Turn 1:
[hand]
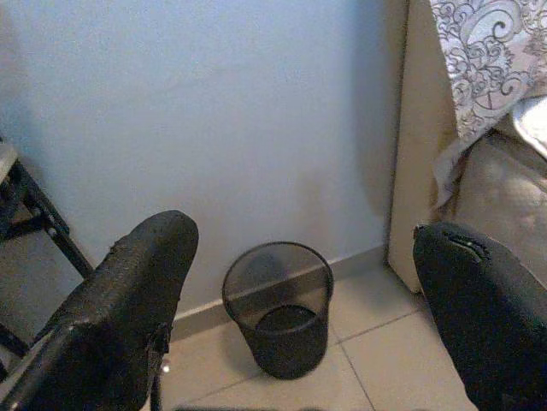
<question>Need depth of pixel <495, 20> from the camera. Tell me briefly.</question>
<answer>Close to 468 mm.</answer>
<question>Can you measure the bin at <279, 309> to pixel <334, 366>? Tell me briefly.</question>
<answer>Straight line: 203 mm.</answer>
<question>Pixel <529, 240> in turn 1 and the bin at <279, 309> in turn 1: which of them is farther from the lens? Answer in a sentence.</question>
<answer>The bin at <279, 309> in turn 1 is farther.</answer>
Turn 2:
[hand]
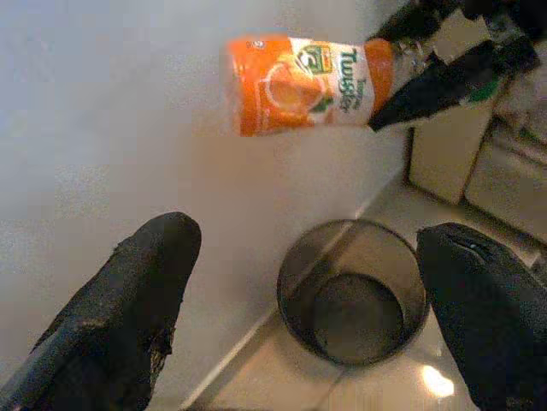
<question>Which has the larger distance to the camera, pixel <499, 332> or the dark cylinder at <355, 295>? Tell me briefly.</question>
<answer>Farther: the dark cylinder at <355, 295></answer>
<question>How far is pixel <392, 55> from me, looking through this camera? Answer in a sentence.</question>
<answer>I'd say 222 mm.</answer>
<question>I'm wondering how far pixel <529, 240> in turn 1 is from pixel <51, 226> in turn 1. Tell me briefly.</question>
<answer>Just about 779 mm.</answer>
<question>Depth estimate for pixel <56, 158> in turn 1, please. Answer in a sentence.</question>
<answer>Its depth is about 612 mm.</answer>
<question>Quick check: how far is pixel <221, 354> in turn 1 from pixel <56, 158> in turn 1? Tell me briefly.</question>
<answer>Around 592 mm.</answer>
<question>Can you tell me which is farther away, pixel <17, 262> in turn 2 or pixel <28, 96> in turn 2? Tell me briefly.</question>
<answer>Farther: pixel <17, 262> in turn 2</answer>
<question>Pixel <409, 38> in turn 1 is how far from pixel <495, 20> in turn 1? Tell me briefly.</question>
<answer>Estimated: 171 mm.</answer>
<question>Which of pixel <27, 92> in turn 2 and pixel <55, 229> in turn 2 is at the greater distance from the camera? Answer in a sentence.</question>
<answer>Pixel <55, 229> in turn 2 is more distant.</answer>
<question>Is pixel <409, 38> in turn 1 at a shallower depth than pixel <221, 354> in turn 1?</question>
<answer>yes</answer>
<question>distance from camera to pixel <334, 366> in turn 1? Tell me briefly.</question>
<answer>831 mm, roughly.</answer>
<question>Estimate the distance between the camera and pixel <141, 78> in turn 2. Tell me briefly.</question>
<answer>Maybe 264 mm.</answer>
